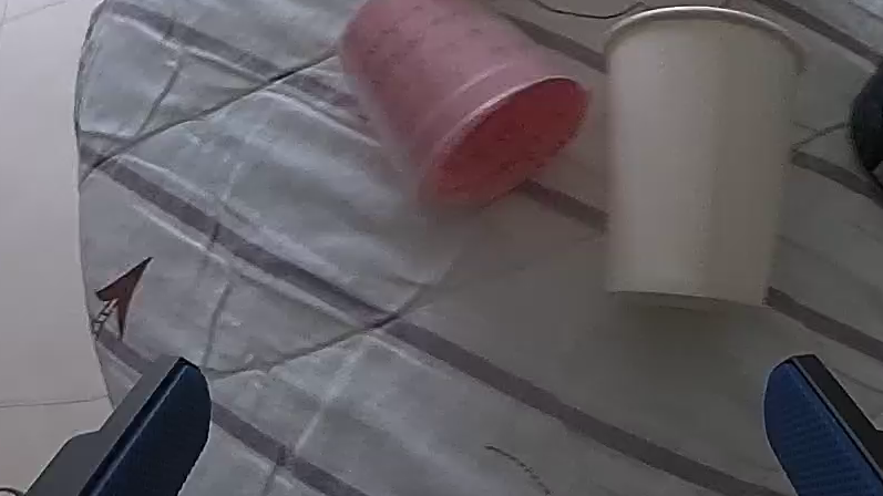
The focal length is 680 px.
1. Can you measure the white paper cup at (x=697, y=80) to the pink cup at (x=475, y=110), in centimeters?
Best guess: 6.7 cm.
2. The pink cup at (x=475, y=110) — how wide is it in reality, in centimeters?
About 5.5 cm across.
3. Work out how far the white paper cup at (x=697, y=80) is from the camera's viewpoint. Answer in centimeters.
Approximately 19.7 cm.
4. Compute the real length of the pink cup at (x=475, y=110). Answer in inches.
3.3 in end to end.
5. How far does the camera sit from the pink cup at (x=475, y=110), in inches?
About 7.7 in from the camera.
